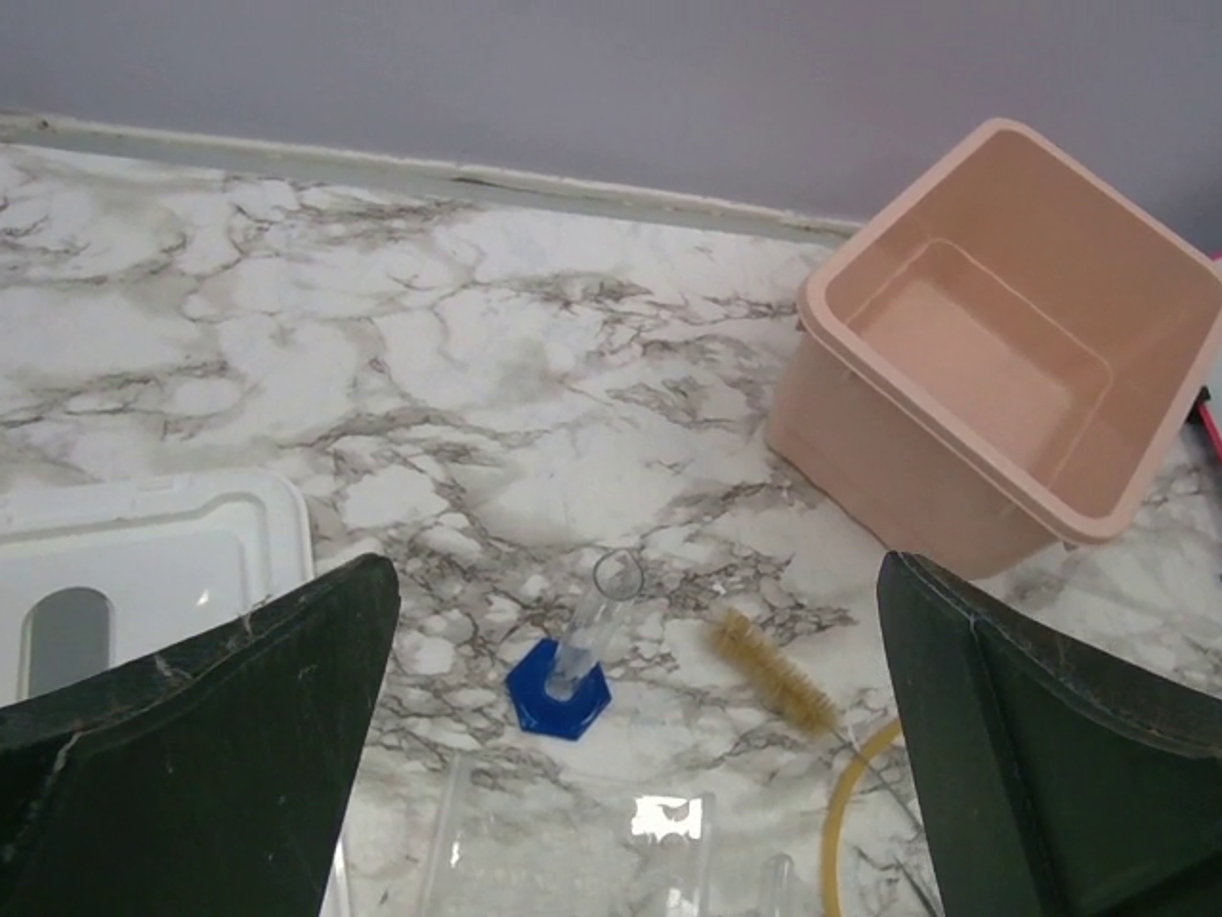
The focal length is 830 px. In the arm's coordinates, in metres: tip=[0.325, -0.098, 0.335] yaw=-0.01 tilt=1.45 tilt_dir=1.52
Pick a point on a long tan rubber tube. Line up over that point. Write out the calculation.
Long tan rubber tube: pixel (827, 854)
Where the gripper would land: (491, 843)
Gap right in the picture ~ 0.179 m
Gap up in the picture ~ -0.001 m
Picture right, in the arm's axes = (cos(yaw), sin(yaw)) = (cos(-0.01), sin(-0.01)) = (1.000, -0.010)
Picture up, in the arm's axes = (-sin(yaw), cos(yaw)) = (0.010, 1.000)
Move = gap right * picture right + gap up * picture up = 0.179 * (1.000, -0.010) + (-0.001) * (0.010, 1.000) = (0.179, -0.003) m
New position = tip + move = (0.325, -0.098) + (0.179, -0.003) = (0.504, -0.101) m
Distance to move = sqrt(0.179**2 + (-0.003)**2) = 0.179 m
Lined up before moving (within 0.02 m)? 0.179 >= 0.02, so no
